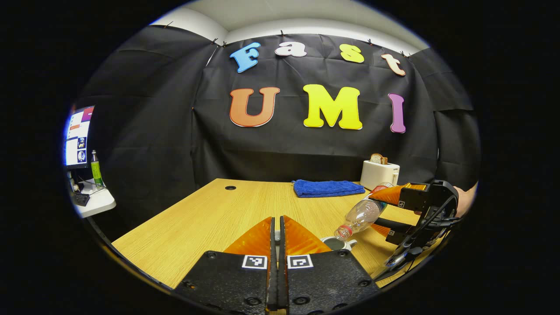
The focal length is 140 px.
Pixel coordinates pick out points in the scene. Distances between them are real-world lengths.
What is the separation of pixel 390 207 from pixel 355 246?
30.6 centimetres

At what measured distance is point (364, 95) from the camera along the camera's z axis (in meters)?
0.656

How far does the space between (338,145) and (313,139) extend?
5.86 inches

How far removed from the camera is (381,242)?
0.704ft

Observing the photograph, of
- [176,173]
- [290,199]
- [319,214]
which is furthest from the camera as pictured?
[176,173]

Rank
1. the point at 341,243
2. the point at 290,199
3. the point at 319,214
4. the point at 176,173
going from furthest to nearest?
the point at 176,173, the point at 290,199, the point at 319,214, the point at 341,243

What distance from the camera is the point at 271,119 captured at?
760 mm

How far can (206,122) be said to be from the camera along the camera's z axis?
78.0 cm

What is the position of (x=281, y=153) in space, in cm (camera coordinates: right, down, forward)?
(1.0, -4.7, 75.9)

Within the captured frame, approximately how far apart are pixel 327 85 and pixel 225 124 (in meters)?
0.677

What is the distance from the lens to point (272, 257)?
74 millimetres

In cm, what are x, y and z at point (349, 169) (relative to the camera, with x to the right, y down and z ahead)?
(40.6, 5.3, 73.6)

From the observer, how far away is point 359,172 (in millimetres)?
735

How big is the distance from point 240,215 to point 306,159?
0.495m

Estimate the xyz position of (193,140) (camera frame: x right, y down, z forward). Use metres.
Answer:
(-0.568, -0.157, 0.794)

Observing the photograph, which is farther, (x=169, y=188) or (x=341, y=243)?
(x=169, y=188)

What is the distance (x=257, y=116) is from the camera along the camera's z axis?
768 mm

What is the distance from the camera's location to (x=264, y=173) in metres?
0.790

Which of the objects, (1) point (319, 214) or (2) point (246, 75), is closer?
(1) point (319, 214)

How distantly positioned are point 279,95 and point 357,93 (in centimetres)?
48.7

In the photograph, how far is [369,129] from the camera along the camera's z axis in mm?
677

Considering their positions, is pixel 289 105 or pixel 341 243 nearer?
pixel 341 243

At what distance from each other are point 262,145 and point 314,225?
1.823 feet
